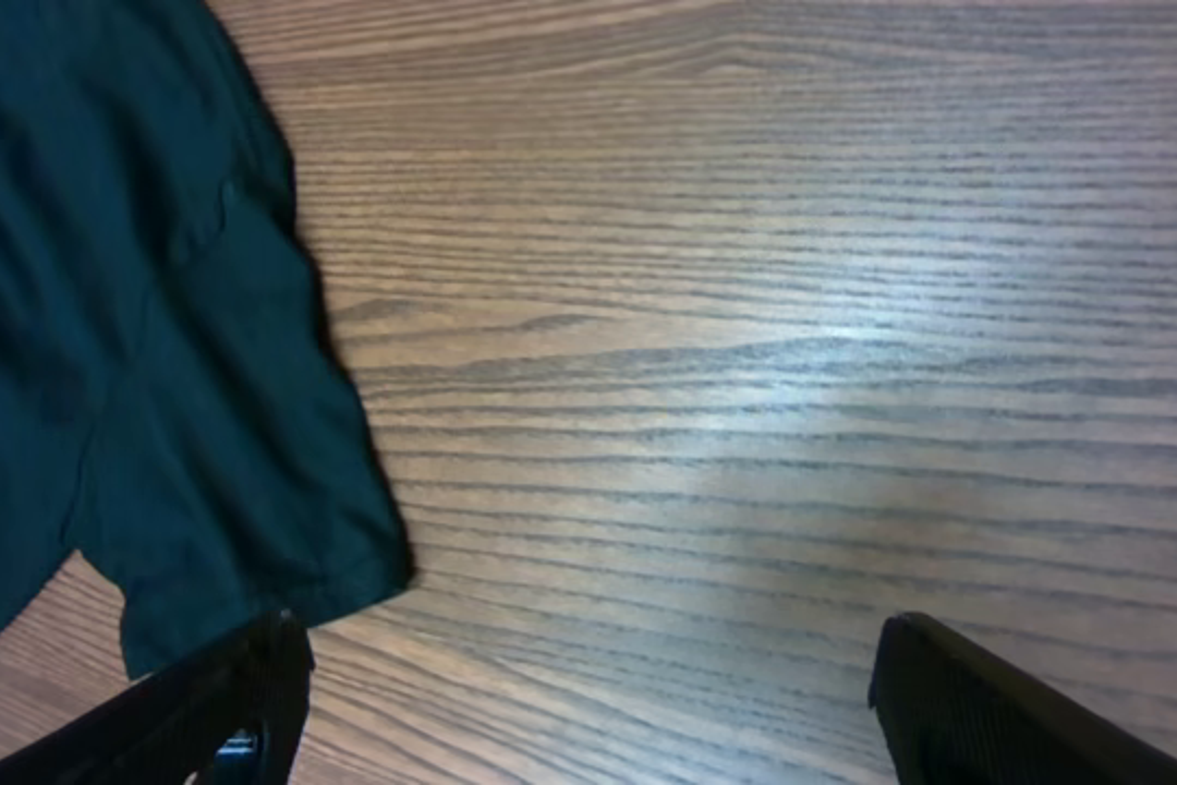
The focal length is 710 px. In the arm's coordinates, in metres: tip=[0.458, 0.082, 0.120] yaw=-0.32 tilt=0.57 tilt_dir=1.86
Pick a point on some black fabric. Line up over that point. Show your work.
Black fabric: at (134, 421)
Where the gripper would land: (736, 517)
Gap right in the image ≈ -0.259 m
Gap up in the image ≈ 0.025 m
Image right, in the arm's axes = (cos(yaw), sin(yaw)) = (cos(-0.32), sin(-0.32)) = (0.949, -0.315)
Image up, in the arm's axes = (-sin(yaw), cos(yaw)) = (0.315, 0.949)
Move = gap right × image right + gap up × image up = -0.259 × (0.949, -0.315) + 0.025 × (0.315, 0.949) = (-0.238, 0.105) m
New position = tip + move = (0.458, 0.082) + (-0.238, 0.105) = (0.220, 0.187) m
Length of the move = √((-0.238)² + 0.105²) = 0.260 m
Lined up to begin with (within 0.02 m)? 0.260 ≥ 0.02, so no
